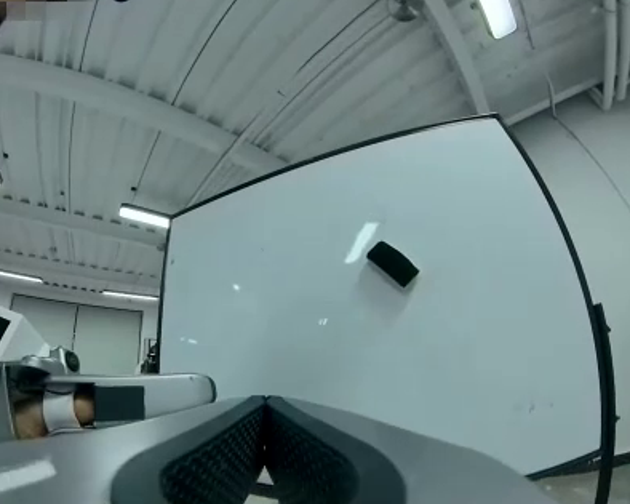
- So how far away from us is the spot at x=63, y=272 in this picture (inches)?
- 115.1 in
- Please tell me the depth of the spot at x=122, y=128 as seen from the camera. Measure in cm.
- 145.5 cm
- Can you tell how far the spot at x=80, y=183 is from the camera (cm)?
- 173.9 cm
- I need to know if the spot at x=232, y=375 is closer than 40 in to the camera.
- Yes
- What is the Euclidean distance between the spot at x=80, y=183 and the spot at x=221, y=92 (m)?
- 1.750 m
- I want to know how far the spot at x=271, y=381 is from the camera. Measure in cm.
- 49.2 cm
